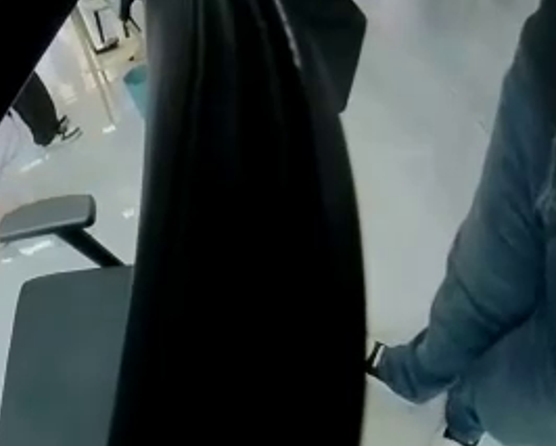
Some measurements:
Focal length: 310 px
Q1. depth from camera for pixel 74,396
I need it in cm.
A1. 45.1 centimeters.

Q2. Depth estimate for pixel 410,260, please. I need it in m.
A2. 1.321 meters.

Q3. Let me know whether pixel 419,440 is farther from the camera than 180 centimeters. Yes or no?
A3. No.

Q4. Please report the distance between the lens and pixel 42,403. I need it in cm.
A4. 43.3 centimeters.

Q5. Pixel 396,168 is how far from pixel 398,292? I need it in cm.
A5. 66.1 centimeters.

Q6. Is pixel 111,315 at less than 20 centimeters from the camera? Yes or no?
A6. No.

